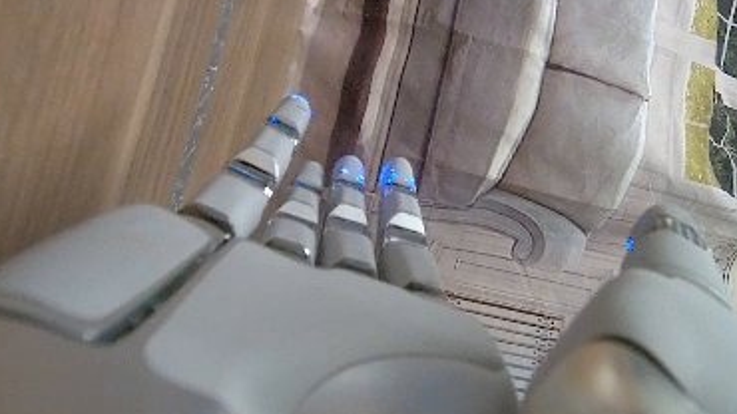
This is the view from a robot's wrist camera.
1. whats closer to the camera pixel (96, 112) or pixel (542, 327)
pixel (96, 112)
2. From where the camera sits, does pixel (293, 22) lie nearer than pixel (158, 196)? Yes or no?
no
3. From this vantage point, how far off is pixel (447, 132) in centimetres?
~53 cm
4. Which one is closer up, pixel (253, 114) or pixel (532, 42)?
pixel (253, 114)
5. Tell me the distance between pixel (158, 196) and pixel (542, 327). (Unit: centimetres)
~52 cm
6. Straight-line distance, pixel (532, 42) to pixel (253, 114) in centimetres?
~34 cm
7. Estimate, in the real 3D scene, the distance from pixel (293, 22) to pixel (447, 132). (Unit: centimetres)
~22 cm
